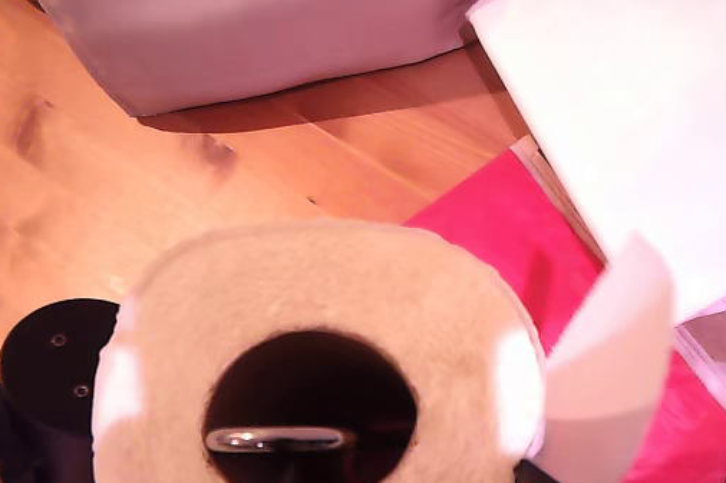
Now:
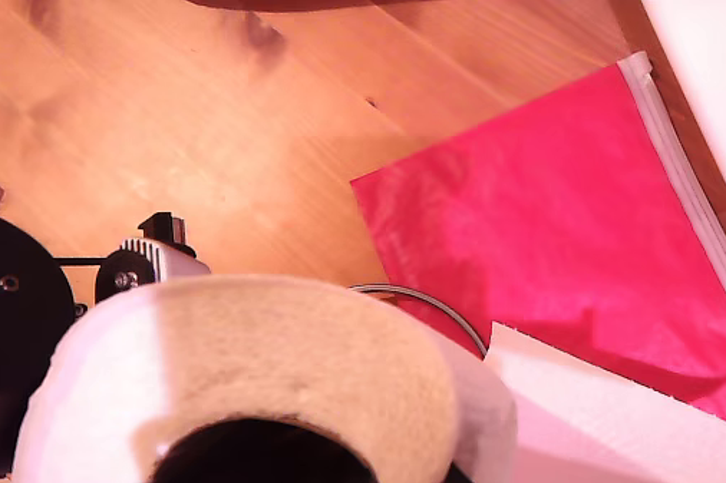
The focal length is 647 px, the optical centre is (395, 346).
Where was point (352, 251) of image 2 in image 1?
hidden
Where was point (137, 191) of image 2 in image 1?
[113, 288]
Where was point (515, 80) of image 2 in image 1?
[429, 175]
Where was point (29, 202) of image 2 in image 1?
[17, 305]
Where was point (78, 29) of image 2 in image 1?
[59, 156]
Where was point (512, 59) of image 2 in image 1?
[425, 158]
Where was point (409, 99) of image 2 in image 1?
[343, 195]
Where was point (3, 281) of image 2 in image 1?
moved
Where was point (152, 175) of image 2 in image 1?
[127, 274]
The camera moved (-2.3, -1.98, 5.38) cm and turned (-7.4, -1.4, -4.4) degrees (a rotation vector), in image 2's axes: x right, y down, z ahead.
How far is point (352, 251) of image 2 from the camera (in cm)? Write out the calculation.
In image 1: hidden, so can't triangulate
Depth ~ 37.6 cm
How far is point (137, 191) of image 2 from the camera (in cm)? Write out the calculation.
In image 1: (113, 288)
Lens distortion: small
With the camera's turn undone = (113, 288) rotated by (7.4, 1.4, 4.4) degrees = (134, 182)
Parallax in y = 182 - 191 = -9 px, too small to triangulate
Depth ~ 40.7 cm
